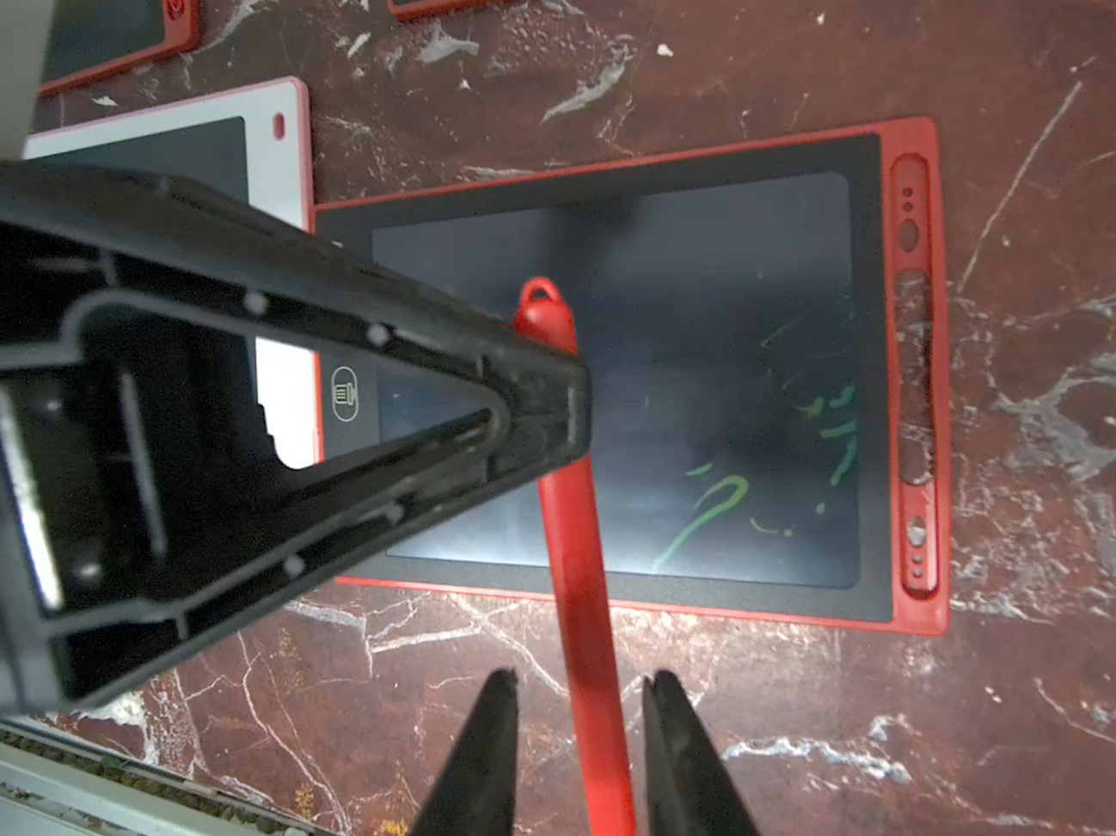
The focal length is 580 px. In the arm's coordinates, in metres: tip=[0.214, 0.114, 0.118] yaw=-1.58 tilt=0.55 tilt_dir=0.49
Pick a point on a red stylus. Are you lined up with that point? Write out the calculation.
Red stylus: pixel (542, 323)
Going straight down, the gripper lands at: (596, 671)
Gap right in the image ≈ -0.004 m
Gap up in the image ≈ 0.057 m
Image right, in the arm's axes = (cos(yaw), sin(yaw)) = (cos(-1.58), sin(-1.58)) = (-0.009, -1.000)
Image up, in the arm's axes = (-sin(yaw), cos(yaw)) = (1.000, -0.009)
Move = gap right × image right + gap up × image up = -0.004 × (-0.009, -1.000) + 0.057 × (1.000, -0.009) = (0.057, 0.003) m
New position = tip + move = (0.214, 0.114) + (0.057, 0.003) = (0.271, 0.117) m
Length of the move = √(0.057² + 0.003²) = 0.057 m
Lined up (within 0.02 m)? 0.057 ≥ 0.02, so no
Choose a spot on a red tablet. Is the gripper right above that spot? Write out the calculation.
Red tablet: pixel (749, 265)
Going straight down, the gripper lands at: (596, 671)
Gap right in the image ≈ 0.026 m
Gap up in the image ≈ 0.083 m
Image right, in the arm's axes = (cos(yaw), sin(yaw)) = (cos(-1.58), sin(-1.58)) = (-0.009, -1.000)
Image up, in the arm's axes = (-sin(yaw), cos(yaw)) = (1.000, -0.009)
Move = gap right × image right + gap up × image up = 0.026 × (-0.009, -1.000) + 0.083 × (1.000, -0.009) = (0.083, -0.027) m
New position = tip + move = (0.214, 0.114) + (0.083, -0.027) = (0.297, 0.087) m
Length of the move = √(0.083² + (-0.027)²) = 0.087 m
Lined up (within 0.02 m)? 0.087 ≥ 0.02, so no
